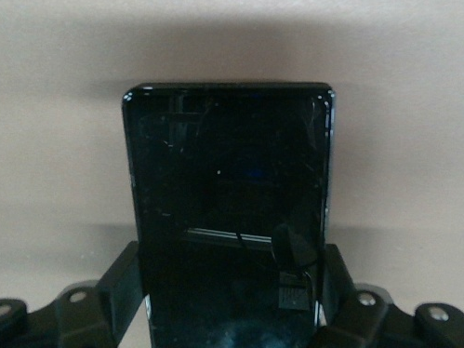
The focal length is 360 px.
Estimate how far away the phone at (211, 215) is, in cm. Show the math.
True size: about 6.7 cm
Edges: (136, 215), (326, 215)
Size in pixels = 326 - 136 = 190 px
Depth = focal length * true size / size in pixels = 360 * 6.7 / 190 = 12.7 cm
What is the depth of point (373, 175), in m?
0.145
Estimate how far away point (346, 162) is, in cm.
14.4
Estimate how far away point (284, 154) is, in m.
0.118
